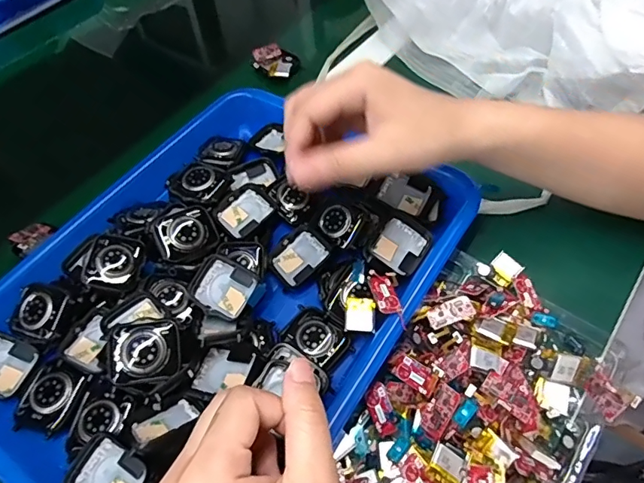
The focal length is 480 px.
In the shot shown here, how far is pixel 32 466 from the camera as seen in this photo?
266 millimetres

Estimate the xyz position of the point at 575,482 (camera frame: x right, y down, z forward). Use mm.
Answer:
(140, 133, 263)

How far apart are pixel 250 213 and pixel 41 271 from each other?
150mm

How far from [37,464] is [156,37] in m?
1.97

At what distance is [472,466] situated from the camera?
10.10 inches

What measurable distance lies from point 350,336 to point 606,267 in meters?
0.20

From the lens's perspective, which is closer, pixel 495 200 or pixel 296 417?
pixel 296 417

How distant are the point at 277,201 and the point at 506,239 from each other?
177mm

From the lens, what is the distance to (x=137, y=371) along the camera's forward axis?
0.27 meters

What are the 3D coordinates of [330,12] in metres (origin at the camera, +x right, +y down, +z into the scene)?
(0.018, -0.488, 1.019)

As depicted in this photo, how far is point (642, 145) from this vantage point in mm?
299

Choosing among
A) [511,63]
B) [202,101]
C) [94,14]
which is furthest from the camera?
[202,101]

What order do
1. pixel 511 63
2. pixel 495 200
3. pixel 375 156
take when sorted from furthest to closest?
1. pixel 511 63
2. pixel 495 200
3. pixel 375 156

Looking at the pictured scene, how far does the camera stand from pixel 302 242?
0.35 metres

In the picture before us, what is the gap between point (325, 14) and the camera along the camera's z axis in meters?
1.02

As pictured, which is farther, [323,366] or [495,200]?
[495,200]

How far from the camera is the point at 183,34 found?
184.8 centimetres

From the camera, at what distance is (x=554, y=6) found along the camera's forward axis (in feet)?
1.28

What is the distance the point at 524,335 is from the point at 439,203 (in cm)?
11.3

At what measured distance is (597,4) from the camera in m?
0.37

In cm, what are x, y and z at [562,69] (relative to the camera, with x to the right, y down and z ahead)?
(19.5, -13.9, 38.7)

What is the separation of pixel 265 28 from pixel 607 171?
71.10 inches

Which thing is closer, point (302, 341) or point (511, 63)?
point (302, 341)
